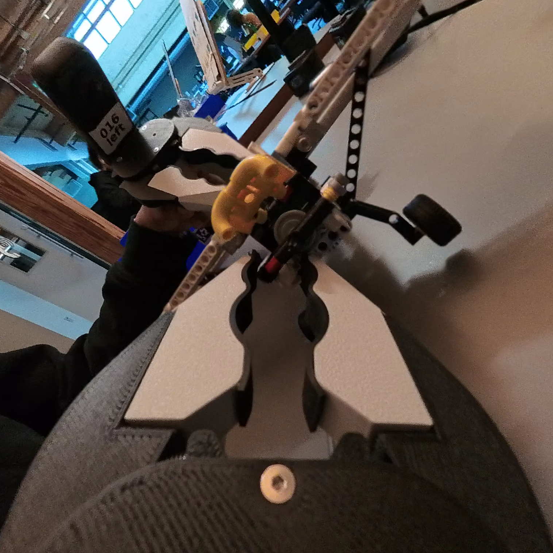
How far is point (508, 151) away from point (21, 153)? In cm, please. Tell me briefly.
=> Roughly 692.0 centimetres.
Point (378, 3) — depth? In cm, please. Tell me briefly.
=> Maybe 12.9 centimetres.
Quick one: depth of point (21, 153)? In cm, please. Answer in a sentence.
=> It's about 507.2 centimetres away.
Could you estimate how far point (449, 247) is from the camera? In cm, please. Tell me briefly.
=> 17.6 centimetres from the camera.
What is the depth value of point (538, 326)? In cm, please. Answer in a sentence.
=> The camera is 12.4 centimetres from point (538, 326).
